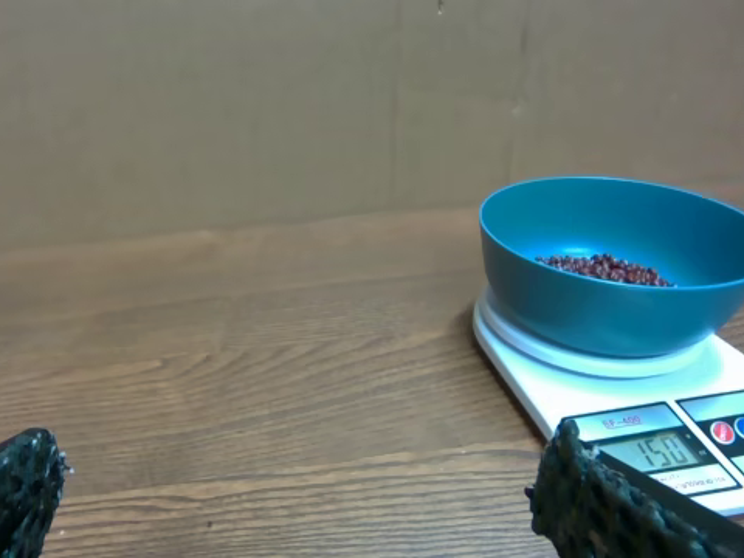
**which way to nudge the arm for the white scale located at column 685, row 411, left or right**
Right.

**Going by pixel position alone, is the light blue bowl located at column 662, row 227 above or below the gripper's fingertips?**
Above.

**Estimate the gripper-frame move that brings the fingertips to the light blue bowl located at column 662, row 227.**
Right: 26.4 cm, down: 5.5 cm, forward: 28.1 cm.

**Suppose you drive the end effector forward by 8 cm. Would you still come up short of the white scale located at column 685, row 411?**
Yes.

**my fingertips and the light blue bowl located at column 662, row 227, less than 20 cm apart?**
No.

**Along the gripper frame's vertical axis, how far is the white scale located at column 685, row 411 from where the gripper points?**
Down: 12.3 cm.

